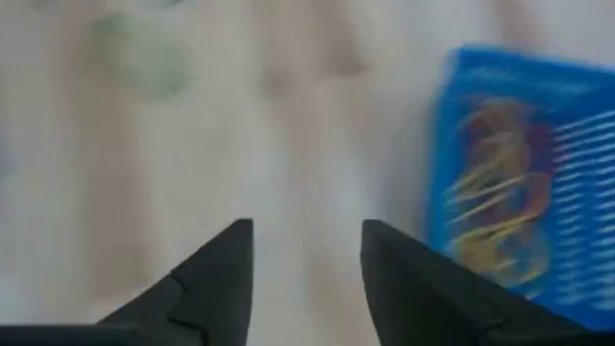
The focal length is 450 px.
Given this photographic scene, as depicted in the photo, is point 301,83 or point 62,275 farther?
point 301,83

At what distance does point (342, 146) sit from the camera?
301 millimetres

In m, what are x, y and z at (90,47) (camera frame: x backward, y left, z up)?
(-0.288, 0.147, 0.085)

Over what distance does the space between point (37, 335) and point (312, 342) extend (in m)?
0.26

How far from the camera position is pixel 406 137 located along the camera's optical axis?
30.9 centimetres

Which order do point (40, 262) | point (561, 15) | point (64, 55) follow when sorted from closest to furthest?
point (40, 262), point (64, 55), point (561, 15)

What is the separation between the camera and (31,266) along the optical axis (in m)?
0.26

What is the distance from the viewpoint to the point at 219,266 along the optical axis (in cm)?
7.7

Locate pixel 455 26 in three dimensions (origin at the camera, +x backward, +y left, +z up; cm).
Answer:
(-33.1, -10.6, 10.6)

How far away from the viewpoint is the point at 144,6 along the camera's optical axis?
29.9 centimetres

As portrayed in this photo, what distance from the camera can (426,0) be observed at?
1.089ft

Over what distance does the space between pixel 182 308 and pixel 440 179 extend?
0.21 m

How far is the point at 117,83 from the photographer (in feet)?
0.94

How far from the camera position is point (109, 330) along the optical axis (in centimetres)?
3.5

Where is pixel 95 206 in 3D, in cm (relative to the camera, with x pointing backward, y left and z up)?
(-27.0, 13.3, -2.1)

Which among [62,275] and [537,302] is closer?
[62,275]

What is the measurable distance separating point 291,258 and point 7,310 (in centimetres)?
17.3

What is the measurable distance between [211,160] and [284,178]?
49mm

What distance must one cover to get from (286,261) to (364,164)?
0.268 feet

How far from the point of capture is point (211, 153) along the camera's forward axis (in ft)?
0.94

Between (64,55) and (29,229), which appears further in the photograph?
(64,55)

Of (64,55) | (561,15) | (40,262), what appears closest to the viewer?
(40,262)

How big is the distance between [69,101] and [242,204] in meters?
0.13
